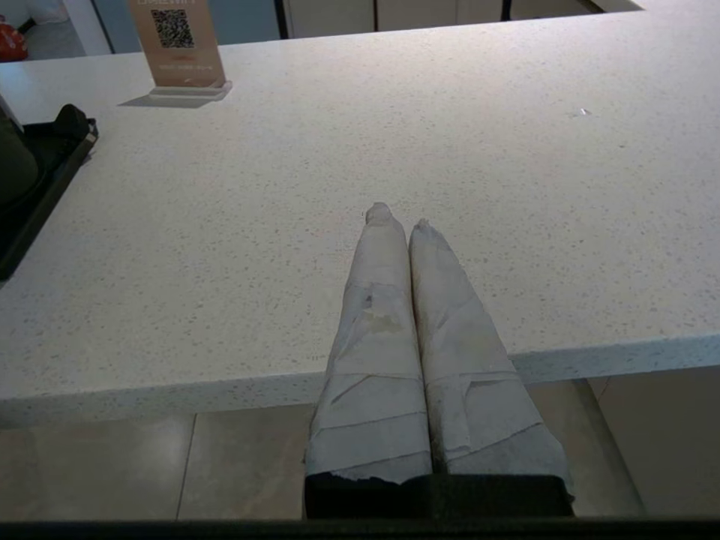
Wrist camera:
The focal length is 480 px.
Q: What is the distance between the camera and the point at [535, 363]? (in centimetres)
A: Approximately 32.0 centimetres.
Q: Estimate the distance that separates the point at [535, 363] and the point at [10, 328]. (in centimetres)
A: Approximately 37.1 centimetres.
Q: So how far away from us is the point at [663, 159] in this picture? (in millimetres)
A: Approximately 454 millimetres.
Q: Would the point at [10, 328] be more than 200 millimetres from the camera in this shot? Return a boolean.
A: True
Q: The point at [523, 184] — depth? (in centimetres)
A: Approximately 43.7 centimetres.
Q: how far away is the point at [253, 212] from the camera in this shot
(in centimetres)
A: Approximately 43.0 centimetres.
